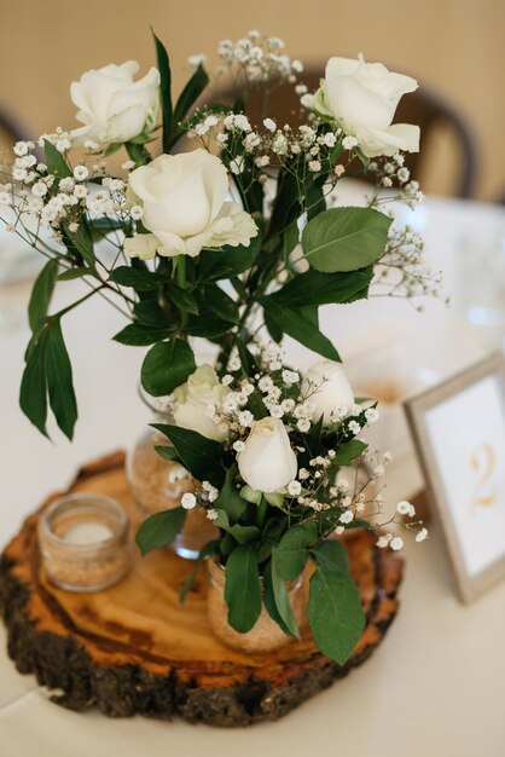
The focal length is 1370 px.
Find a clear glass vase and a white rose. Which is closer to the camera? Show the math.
Clear glass vase: pixel (164, 481), depth ≈ 102.3 cm
White rose: pixel (186, 207), depth ≈ 80.6 cm
Comparison: 80.6 < 102.3
Closer: white rose
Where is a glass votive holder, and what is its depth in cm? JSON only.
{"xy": [85, 542], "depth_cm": 102.9}
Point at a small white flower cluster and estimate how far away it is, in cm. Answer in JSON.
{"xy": [267, 143], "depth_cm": 85.3}
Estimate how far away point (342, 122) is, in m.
0.85
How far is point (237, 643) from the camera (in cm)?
96.9
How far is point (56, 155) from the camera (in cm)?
86.5
